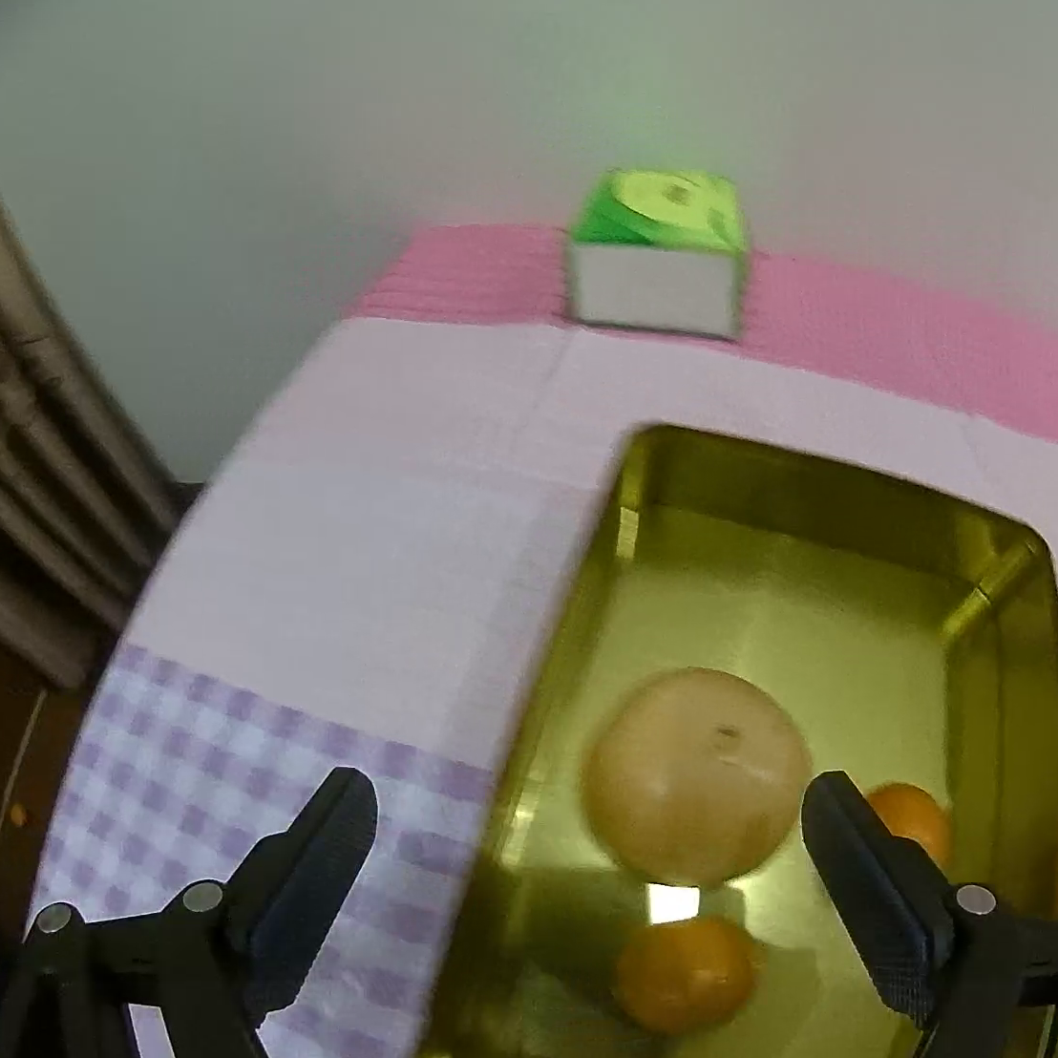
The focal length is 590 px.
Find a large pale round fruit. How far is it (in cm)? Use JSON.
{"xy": [698, 773], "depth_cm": 14.4}
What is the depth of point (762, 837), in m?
0.143
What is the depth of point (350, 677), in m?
0.211
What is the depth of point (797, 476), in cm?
20.3
